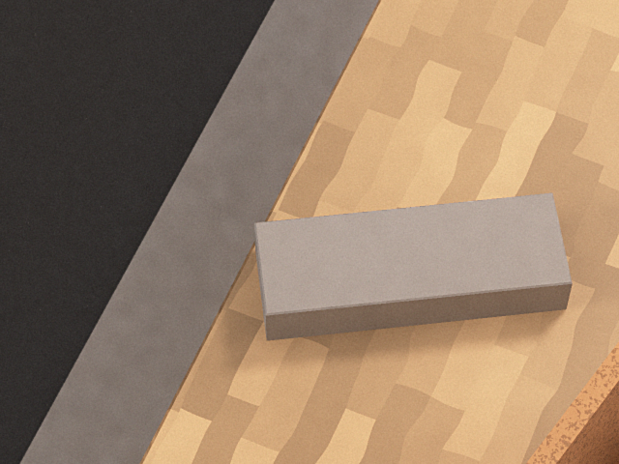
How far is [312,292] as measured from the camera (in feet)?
3.545

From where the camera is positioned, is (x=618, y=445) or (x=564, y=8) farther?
(x=564, y=8)

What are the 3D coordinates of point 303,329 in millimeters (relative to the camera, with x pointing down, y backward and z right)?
(53, -1092, -3)

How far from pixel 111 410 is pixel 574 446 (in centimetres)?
121.3

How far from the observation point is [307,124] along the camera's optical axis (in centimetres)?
218.6

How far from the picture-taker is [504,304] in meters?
1.095

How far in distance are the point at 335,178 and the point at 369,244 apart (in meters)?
0.072

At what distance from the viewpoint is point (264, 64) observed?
2.227 meters

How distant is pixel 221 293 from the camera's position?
207.6cm

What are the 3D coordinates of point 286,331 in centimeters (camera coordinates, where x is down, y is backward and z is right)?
(5.4, -109.2, -1.2)

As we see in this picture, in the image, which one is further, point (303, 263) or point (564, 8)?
point (564, 8)

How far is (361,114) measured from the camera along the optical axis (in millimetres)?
1178

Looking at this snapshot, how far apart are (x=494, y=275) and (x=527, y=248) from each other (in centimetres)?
2.5

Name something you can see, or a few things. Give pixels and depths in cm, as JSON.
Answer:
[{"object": "block", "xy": [411, 266], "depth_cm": 108.9}]

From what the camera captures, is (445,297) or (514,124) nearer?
(445,297)

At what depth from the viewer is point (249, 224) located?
2.119 m

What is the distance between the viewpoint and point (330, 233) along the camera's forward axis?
1100 mm

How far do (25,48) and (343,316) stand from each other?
608 millimetres
